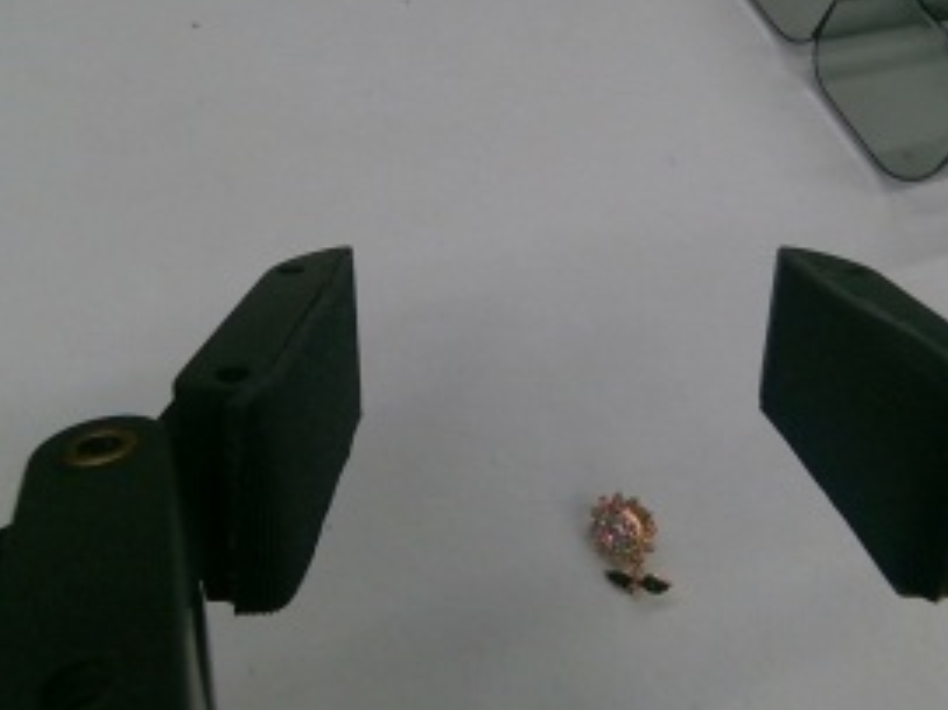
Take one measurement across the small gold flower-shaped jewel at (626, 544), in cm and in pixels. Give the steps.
Actual span ≈ 2.0 cm
Edges: (615, 494), (636, 586)
Apparent span = √((636 − 615)² + (586 − 494)²) = 94 px
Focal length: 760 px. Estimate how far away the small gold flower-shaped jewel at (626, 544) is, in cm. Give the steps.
Distance from the camera = focal length × actual span / apparent span = 760 × 2.0 / 94 = 16.2 cm
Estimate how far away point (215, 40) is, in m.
0.224
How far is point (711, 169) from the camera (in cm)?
22.3
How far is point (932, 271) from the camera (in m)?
0.214
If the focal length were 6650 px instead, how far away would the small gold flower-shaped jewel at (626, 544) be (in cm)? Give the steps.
Distance from the camera = focal length × actual span / apparent span = 6650 × 2.0 / 94 = 141.5 cm
